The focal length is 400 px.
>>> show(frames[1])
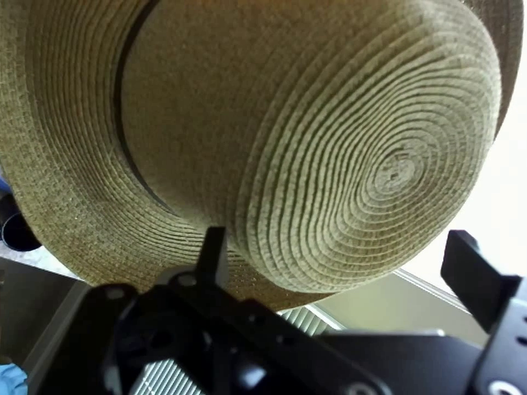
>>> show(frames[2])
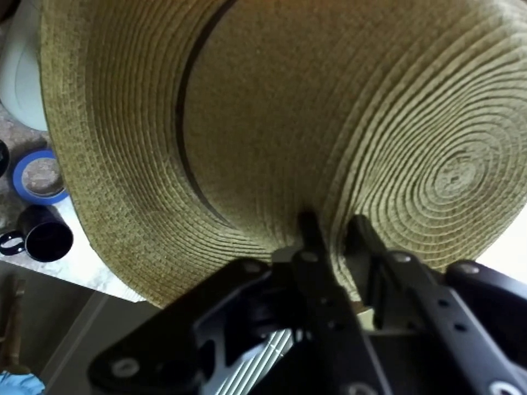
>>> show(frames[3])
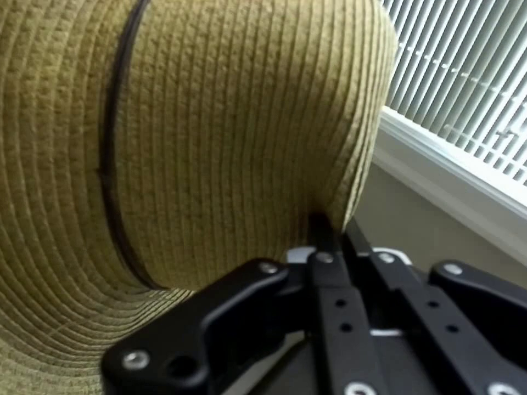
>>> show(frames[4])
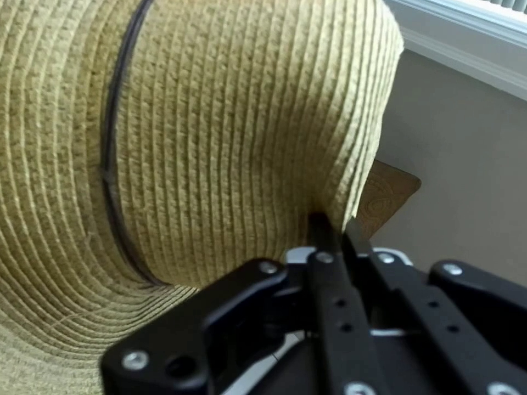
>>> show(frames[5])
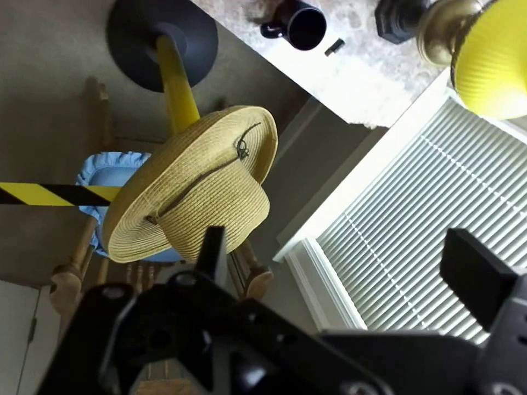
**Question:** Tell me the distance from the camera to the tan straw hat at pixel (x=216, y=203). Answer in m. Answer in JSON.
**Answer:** {"answer_m": 0.517}

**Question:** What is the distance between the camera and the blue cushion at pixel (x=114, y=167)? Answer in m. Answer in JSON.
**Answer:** {"answer_m": 1.043}

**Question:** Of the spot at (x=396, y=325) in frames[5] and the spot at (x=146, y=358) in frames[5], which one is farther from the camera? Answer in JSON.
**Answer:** {"answer": "spot at (x=396, y=325) in frames[5]"}

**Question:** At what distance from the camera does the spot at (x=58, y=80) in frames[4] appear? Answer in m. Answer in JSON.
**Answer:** {"answer_m": 0.132}

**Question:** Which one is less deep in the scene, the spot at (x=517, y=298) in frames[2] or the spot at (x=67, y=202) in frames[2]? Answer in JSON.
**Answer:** {"answer": "spot at (x=517, y=298) in frames[2]"}

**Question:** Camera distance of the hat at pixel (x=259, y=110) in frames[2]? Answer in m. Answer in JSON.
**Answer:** {"answer_m": 0.148}

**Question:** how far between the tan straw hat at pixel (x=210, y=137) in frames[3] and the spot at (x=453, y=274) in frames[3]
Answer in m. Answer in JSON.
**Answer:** {"answer_m": 0.092}

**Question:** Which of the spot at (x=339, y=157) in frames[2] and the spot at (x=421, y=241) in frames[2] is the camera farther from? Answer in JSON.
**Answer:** {"answer": "spot at (x=421, y=241) in frames[2]"}

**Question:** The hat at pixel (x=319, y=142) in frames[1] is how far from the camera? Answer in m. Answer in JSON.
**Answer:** {"answer_m": 0.147}

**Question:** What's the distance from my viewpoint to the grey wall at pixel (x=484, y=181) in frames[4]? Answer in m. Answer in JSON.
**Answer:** {"answer_m": 0.858}

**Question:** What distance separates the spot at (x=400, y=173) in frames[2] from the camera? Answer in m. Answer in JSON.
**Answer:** {"answer_m": 0.151}

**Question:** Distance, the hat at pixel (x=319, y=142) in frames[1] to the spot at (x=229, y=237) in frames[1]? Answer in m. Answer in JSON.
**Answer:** {"answer_m": 0.057}

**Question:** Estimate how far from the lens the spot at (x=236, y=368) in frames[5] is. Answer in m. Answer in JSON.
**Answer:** {"answer_m": 0.100}

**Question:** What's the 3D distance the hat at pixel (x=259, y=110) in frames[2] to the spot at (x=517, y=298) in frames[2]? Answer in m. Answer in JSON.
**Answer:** {"answer_m": 0.099}

